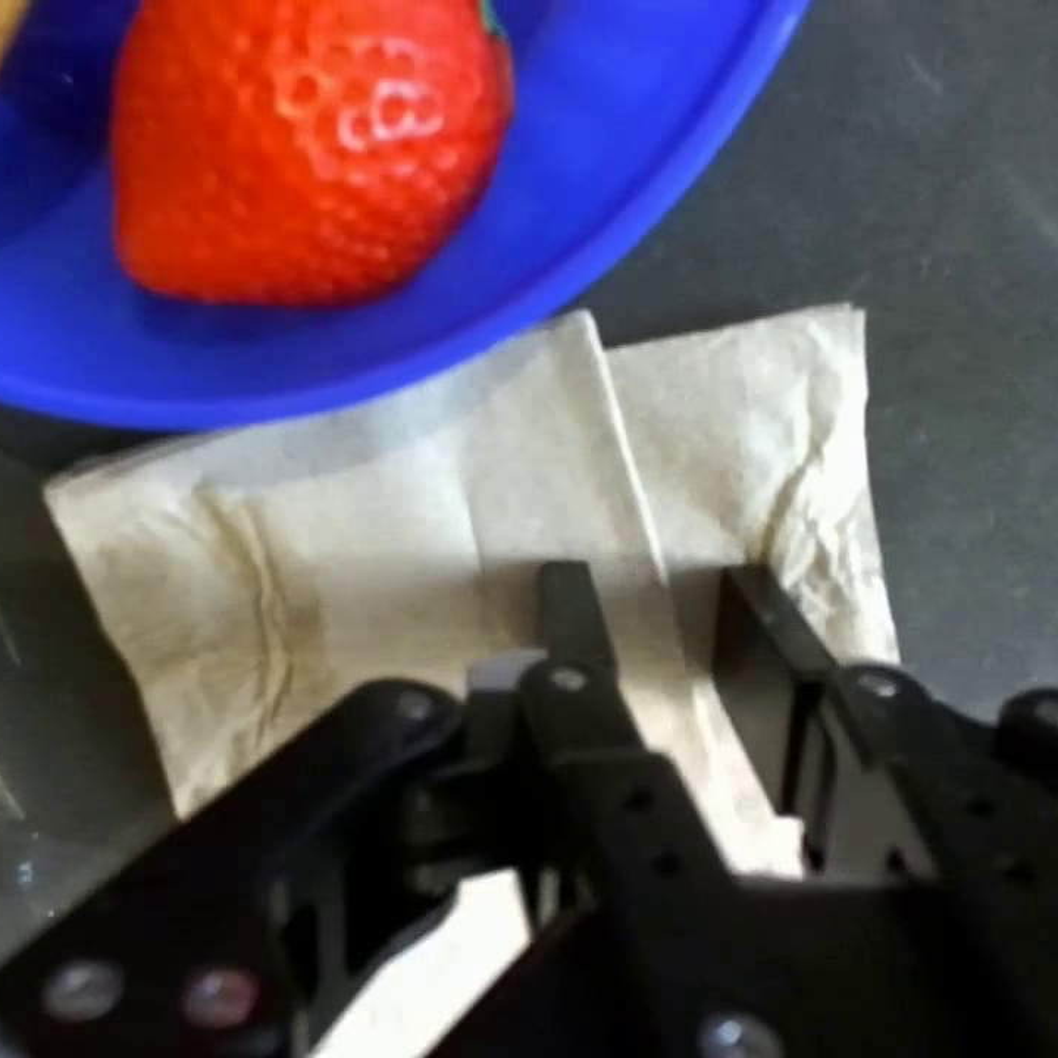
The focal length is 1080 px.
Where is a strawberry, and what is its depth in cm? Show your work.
Location: (313, 112)
Edges: (112, 153), (497, 153)
Size in the image = 497 − 112 = 385 px
Real size ≈ 4.1 cm
Distance from the camera = focal length × real size / size in the image = 1080 × 4.1 / 385 = 11.5 cm
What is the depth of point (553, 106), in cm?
13.2
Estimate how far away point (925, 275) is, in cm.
15.2
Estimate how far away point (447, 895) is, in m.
0.123
